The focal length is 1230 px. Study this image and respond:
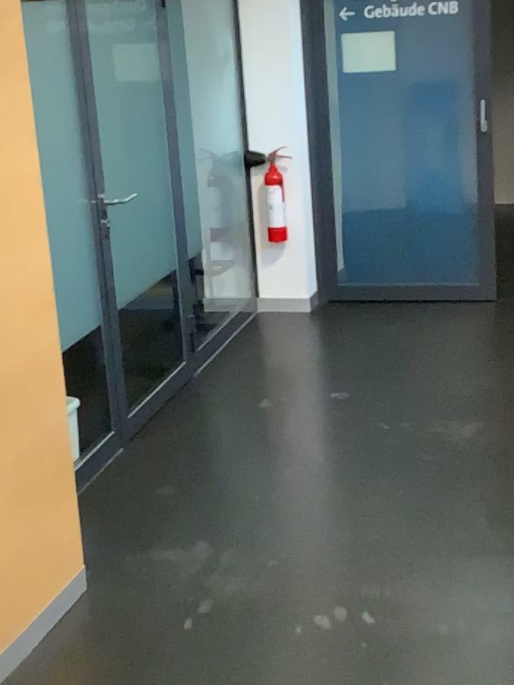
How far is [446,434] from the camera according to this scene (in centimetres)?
487

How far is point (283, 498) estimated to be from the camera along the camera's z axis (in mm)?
4393

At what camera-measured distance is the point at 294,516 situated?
4.24 metres

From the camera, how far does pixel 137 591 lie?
379 cm

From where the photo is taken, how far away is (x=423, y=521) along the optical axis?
4122 mm

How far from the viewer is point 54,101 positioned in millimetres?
4539

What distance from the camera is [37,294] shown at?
11.6 feet
